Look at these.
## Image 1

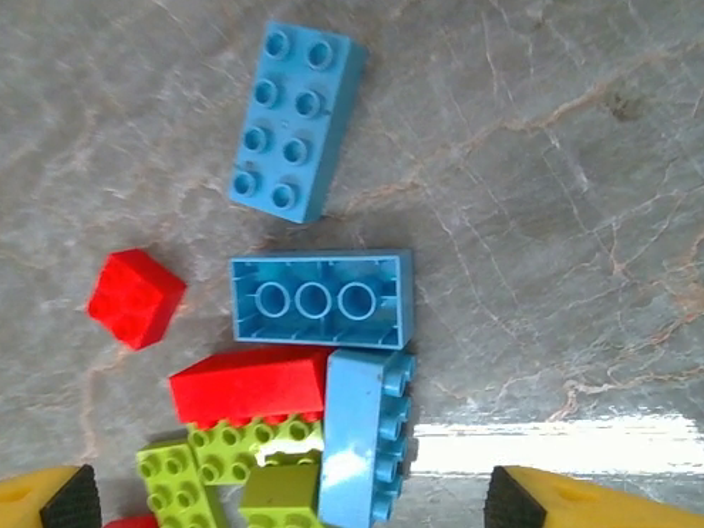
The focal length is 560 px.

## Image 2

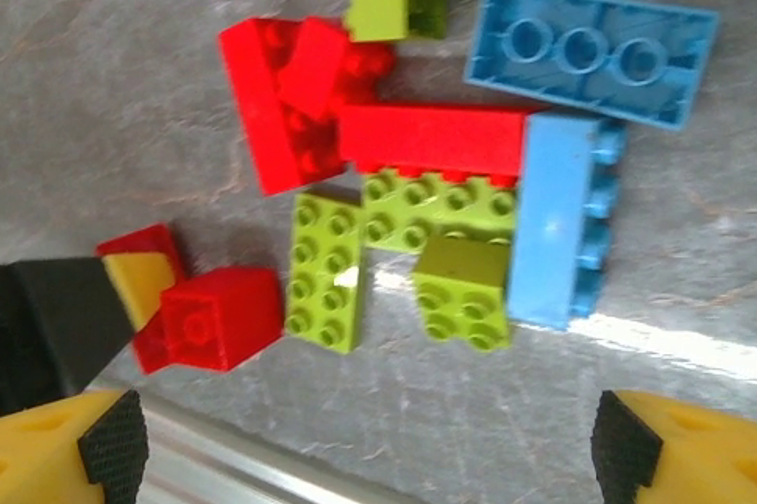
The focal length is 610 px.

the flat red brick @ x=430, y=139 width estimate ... 2.0 cm
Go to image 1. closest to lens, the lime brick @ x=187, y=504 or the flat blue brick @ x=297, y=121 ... the flat blue brick
